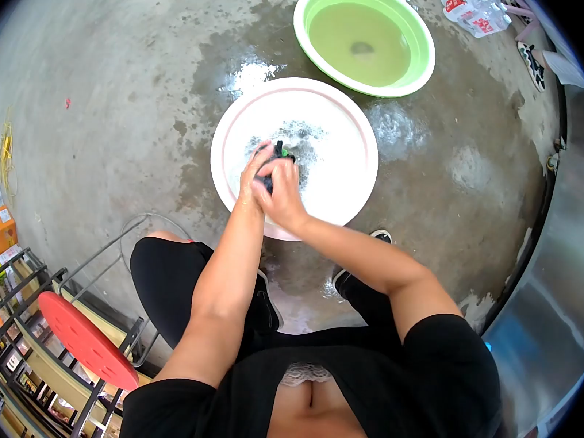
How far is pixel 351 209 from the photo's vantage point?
490 mm

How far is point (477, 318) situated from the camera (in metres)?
0.849

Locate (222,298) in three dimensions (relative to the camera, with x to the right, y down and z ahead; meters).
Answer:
(-0.105, 0.121, 0.315)

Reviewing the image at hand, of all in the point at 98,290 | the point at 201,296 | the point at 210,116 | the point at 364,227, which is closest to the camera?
the point at 201,296

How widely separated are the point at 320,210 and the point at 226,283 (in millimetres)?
277

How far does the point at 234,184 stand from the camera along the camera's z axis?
49.6cm

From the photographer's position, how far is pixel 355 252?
1.140ft

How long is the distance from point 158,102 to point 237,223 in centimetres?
47.6

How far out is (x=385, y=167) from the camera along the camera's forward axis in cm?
58.1

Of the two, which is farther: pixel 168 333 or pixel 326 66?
pixel 326 66

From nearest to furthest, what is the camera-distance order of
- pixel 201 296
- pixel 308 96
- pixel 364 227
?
1. pixel 201 296
2. pixel 308 96
3. pixel 364 227

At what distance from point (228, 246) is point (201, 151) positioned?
33.3 cm

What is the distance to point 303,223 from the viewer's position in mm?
373

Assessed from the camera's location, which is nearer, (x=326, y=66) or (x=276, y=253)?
(x=326, y=66)

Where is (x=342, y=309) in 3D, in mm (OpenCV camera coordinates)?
(190, 328, 762)

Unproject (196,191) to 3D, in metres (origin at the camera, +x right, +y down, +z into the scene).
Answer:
(-0.273, -0.082, 0.600)

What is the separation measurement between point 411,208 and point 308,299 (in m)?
0.453

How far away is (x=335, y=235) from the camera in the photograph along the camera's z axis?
36.2 cm

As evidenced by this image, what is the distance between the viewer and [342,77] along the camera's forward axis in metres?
0.392

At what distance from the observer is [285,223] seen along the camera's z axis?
0.376m

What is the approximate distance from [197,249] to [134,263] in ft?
0.416

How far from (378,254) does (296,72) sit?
462 millimetres

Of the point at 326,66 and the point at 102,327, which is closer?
the point at 326,66
